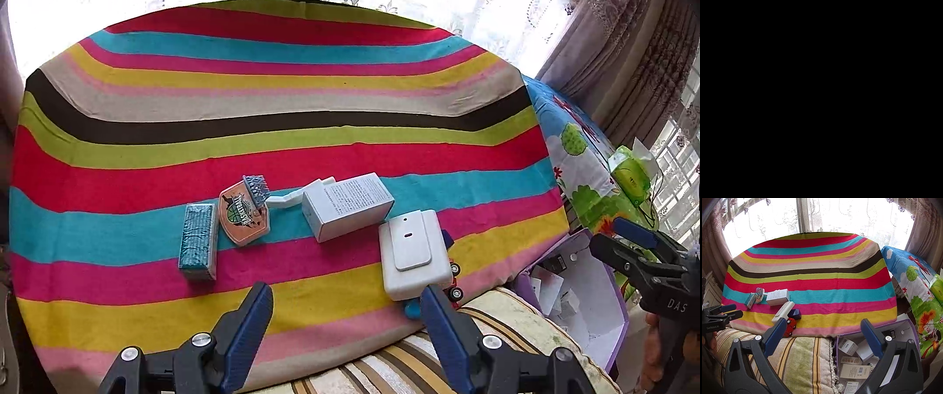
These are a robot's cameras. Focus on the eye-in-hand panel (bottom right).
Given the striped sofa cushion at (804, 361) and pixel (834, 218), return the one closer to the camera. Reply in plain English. Between the striped sofa cushion at (804, 361) and pixel (834, 218), the one more in the foreground is the striped sofa cushion at (804, 361).
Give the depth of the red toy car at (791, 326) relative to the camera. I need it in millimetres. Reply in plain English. Relative to the camera, the red toy car at (791, 326) sits at a depth of 242 millimetres.
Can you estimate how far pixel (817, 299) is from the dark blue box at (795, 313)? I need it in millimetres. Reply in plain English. Between the dark blue box at (795, 313) and pixel (817, 299), the distance is 99 millimetres.
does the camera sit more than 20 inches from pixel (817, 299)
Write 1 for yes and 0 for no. 0
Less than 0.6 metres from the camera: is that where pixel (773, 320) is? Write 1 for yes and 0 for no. 1
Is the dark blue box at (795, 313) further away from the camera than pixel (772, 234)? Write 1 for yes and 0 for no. 0
